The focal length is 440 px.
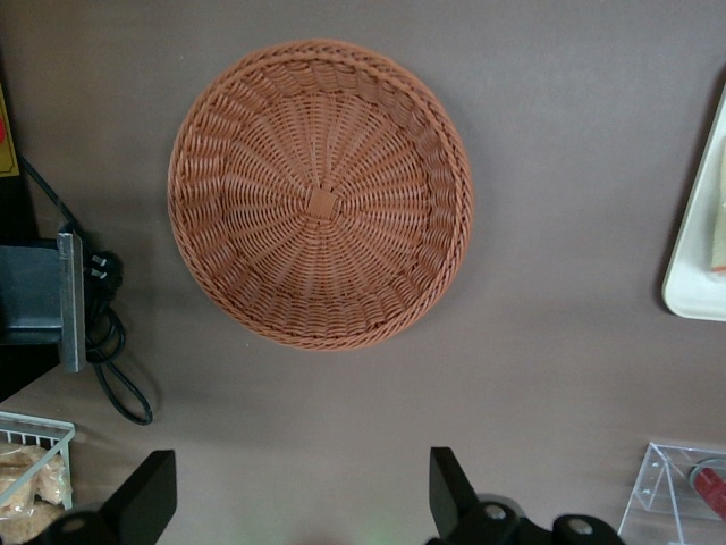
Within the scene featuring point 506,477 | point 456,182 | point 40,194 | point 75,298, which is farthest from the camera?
point 506,477

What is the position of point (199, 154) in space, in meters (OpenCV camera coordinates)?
(-0.163, -0.120, 0.427)

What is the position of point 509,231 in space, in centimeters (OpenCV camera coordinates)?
(15.2, -5.0, 46.5)

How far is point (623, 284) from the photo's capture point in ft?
1.552

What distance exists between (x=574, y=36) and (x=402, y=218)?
9.13 inches

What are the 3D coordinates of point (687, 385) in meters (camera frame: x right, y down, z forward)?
(0.370, 0.123, 0.502)

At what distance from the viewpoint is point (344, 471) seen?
576 mm

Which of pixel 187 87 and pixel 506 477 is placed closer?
pixel 187 87

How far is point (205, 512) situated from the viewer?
616mm

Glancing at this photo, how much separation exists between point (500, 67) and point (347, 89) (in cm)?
14.8

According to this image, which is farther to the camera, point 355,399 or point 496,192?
point 355,399

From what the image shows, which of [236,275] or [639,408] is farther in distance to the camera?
[639,408]

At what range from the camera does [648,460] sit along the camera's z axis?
53.5 cm

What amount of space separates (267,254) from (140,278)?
16.1 centimetres

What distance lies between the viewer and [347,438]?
560 millimetres

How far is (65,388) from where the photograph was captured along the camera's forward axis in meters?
0.570

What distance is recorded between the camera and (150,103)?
17.86 inches

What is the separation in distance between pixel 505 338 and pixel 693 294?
0.660 feet

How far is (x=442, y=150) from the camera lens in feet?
1.320

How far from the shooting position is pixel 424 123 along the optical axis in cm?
40.1

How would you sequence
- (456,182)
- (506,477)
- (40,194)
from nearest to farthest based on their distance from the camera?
(456,182) → (40,194) → (506,477)

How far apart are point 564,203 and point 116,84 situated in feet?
1.569

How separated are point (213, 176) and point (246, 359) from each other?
0.724ft
